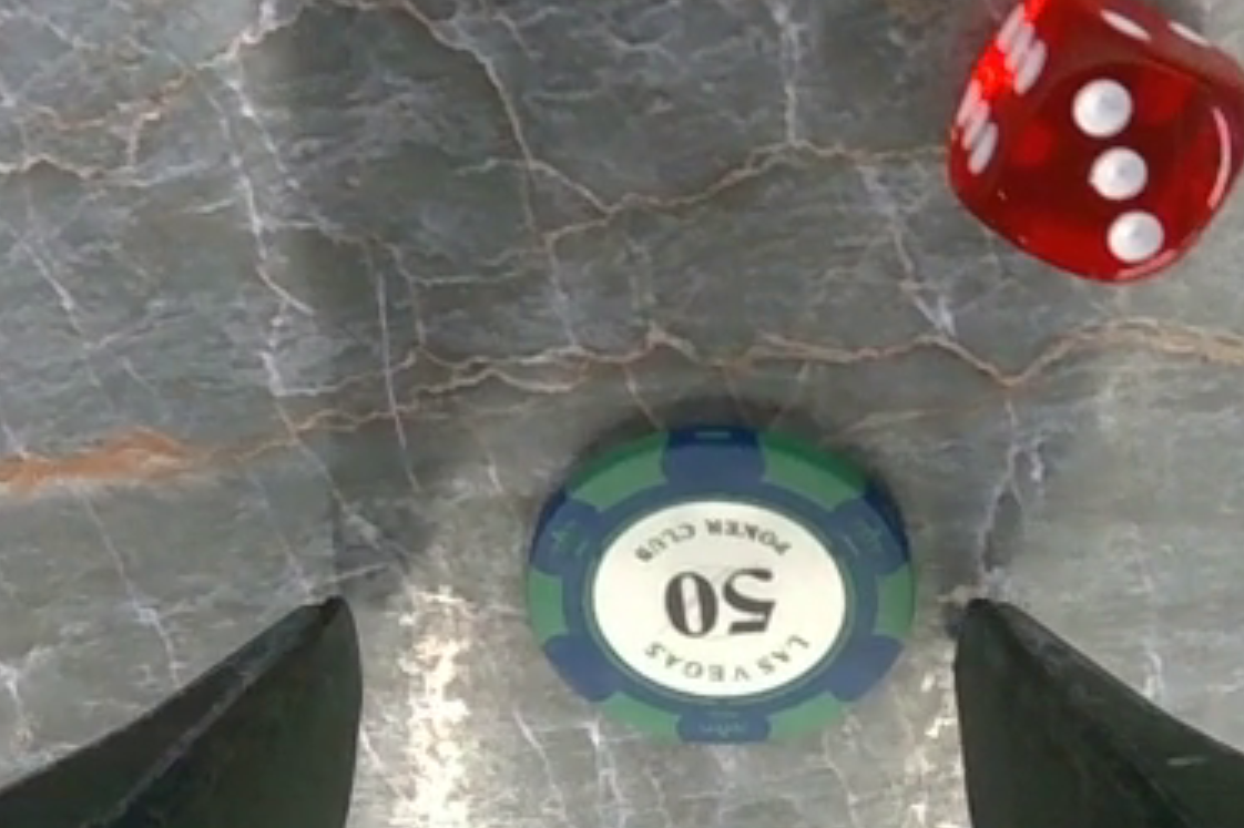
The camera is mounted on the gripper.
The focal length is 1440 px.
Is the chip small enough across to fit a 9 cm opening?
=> Yes
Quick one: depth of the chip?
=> 14.6 cm
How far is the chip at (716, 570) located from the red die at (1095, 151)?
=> 6.0 cm
